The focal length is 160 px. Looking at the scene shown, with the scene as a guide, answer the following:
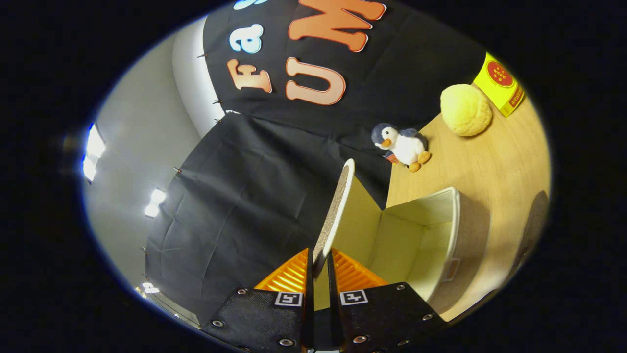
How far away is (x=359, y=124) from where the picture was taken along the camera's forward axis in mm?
820

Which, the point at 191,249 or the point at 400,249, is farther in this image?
the point at 191,249

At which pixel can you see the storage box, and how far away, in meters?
[441,235], 0.262 meters

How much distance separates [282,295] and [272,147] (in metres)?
1.04

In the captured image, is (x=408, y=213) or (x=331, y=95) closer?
(x=408, y=213)

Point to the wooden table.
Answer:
[494,166]

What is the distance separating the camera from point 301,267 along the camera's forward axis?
102 millimetres

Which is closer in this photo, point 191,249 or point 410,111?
point 410,111

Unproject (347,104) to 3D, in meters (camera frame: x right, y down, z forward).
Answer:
(0.143, -0.449, 0.708)

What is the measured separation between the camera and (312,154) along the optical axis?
101.0cm

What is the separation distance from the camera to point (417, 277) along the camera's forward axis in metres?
0.26

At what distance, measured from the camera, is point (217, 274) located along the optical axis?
0.65 meters

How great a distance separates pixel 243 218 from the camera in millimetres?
822

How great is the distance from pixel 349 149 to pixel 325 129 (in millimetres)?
211

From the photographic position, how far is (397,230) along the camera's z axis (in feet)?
0.94

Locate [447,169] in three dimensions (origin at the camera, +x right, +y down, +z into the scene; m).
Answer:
(0.369, -0.045, 0.350)

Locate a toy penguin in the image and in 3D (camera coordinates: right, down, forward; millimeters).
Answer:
(403, 145), at (285, -142, 471)

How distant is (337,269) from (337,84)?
0.76m

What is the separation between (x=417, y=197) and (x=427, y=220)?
0.708ft

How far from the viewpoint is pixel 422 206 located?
231 millimetres
